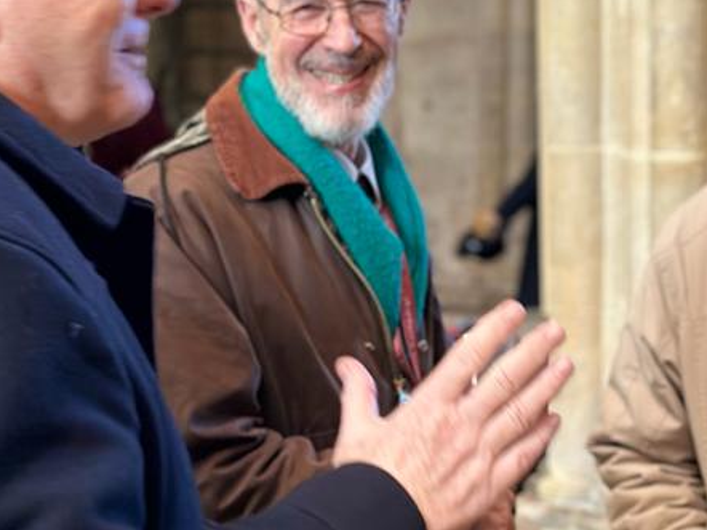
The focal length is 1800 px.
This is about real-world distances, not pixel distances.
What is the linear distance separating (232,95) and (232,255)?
32cm

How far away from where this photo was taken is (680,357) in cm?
275

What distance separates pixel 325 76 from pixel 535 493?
2716 mm

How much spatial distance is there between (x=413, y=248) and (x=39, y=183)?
4.70 ft

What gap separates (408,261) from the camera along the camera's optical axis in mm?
2814

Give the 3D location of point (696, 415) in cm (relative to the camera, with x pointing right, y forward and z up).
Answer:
(52, 273, -23)

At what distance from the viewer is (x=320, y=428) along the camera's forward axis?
2605 mm

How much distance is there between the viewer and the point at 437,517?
4.89 ft

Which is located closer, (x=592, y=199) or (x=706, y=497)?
(x=706, y=497)

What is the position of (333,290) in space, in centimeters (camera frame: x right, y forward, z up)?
(-3, 262, -4)

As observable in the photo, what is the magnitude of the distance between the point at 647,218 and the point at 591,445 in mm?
1635

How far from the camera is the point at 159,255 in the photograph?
256 cm

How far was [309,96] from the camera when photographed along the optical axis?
2.78 metres

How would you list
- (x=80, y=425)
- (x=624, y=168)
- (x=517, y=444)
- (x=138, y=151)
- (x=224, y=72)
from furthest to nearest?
1. (x=224, y=72)
2. (x=624, y=168)
3. (x=138, y=151)
4. (x=517, y=444)
5. (x=80, y=425)

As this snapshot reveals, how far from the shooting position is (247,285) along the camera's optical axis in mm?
2566

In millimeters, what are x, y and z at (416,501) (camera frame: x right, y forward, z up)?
(52, 1484, -194)

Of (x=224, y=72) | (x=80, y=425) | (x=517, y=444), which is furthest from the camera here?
(x=224, y=72)

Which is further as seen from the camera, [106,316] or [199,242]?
[199,242]

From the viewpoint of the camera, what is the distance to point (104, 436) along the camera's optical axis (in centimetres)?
133

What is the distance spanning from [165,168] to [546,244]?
232 centimetres

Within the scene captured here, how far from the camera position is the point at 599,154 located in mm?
4741

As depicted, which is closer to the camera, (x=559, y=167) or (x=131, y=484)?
(x=131, y=484)

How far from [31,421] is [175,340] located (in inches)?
47.4
